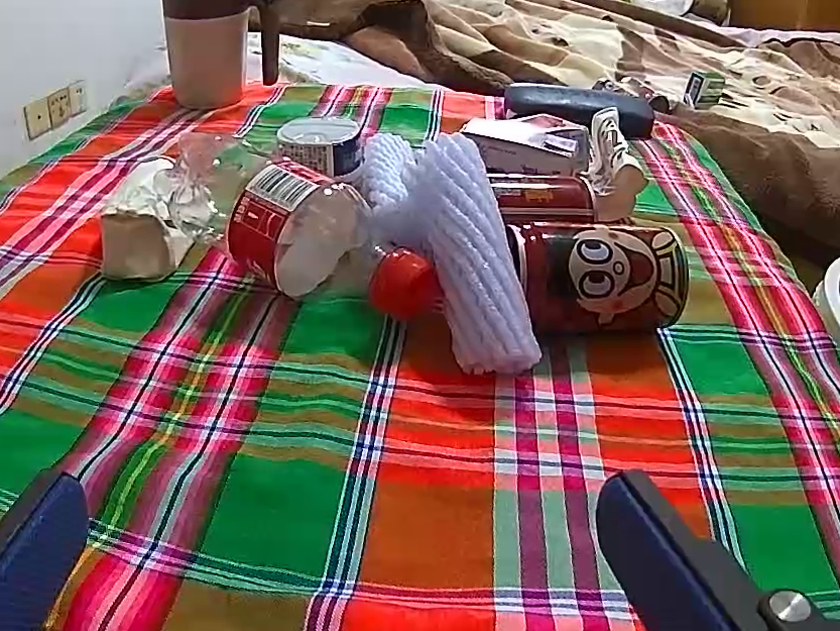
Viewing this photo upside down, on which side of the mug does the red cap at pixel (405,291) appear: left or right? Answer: Left
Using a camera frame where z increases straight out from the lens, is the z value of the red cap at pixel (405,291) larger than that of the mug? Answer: No
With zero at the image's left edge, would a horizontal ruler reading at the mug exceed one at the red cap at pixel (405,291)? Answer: No
